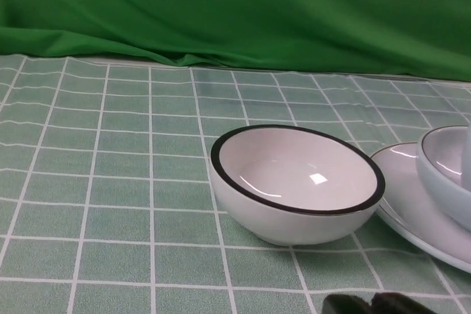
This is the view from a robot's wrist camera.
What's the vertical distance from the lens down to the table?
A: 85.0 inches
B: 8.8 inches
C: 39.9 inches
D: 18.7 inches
B
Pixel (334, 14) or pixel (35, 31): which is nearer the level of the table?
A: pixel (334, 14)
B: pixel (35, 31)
B
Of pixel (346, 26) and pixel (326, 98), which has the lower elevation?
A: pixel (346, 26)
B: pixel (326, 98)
B
